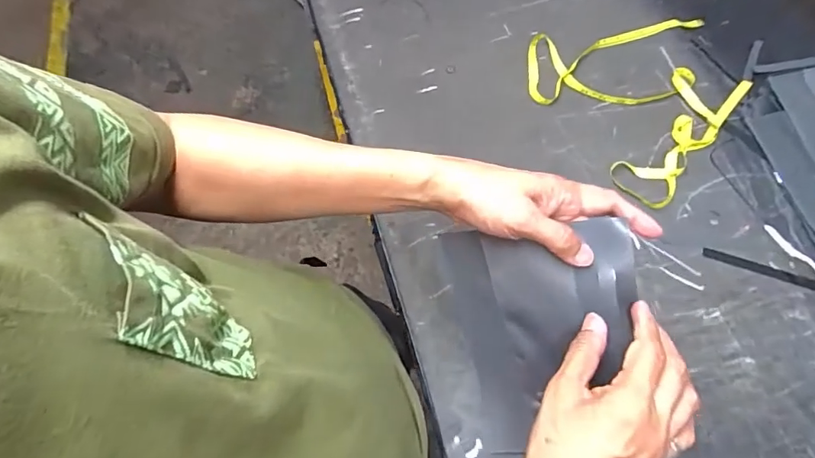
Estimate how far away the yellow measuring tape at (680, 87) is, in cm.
65.0
